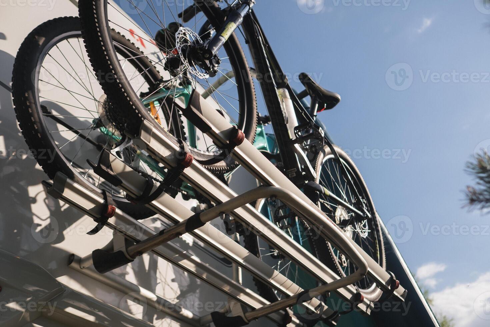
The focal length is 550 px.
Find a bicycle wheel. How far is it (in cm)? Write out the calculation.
Location: (69, 105)
Edges: (41, 24), (134, 217)
Size in pixels = √((134 - 41)² + (217 - 24)²) = 214 px
Real size ≈ 77.7 cm
Distance from the camera = focal length · real size / size in pixels = 550 · 77.7 / 214 = 199.7 cm
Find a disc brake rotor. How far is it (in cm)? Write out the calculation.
Location: (184, 45)
Edges: (182, 27), (199, 78)
Size in pixels = √((199 - 182)² + (78 - 27)²) = 54 px
Real size ≈ 16.9 cm
Distance from the camera = focal length · real size / size in pixels = 550 · 16.9 / 54 = 172.1 cm
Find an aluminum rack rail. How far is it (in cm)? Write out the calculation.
Location: (266, 177)
Edges: (144, 120), (403, 299)
Size in pixels = √((403 - 144)² + (299 - 120)²) = 315 px
Real size ≈ 88.8 cm
Distance from the camera = focal length · real size / size in pixels = 550 · 88.8 / 315 = 155.0 cm
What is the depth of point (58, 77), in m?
2.14
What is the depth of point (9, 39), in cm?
202.3
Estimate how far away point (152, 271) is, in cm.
220.8
